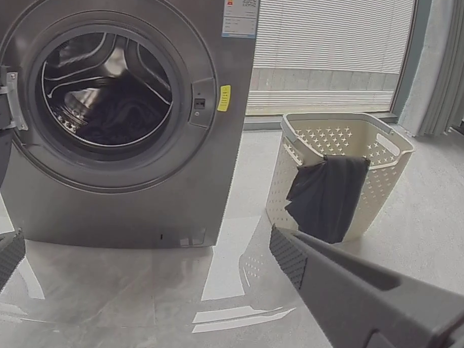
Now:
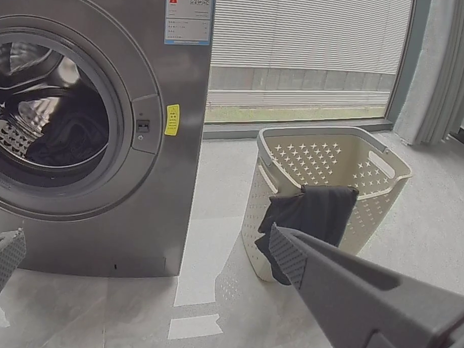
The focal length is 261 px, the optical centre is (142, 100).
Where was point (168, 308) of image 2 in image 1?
[207, 274]
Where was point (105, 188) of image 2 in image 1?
[162, 160]
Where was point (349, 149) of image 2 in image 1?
[359, 132]
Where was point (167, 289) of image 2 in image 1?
[205, 258]
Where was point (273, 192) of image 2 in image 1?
[298, 164]
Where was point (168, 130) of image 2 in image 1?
[221, 106]
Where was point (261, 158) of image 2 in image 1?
[286, 137]
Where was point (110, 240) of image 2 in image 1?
[160, 210]
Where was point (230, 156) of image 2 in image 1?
[250, 145]
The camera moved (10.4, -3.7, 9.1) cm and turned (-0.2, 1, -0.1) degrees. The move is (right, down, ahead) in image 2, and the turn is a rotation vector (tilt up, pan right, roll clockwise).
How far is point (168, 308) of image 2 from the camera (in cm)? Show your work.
In image 1: (207, 274)
Lens distortion: too large to triangulate
Estimated depth ≈ 52.8 cm
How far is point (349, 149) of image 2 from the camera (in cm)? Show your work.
In image 1: (359, 132)
Lens distortion: too large to triangulate
Estimated depth ≈ 65.6 cm
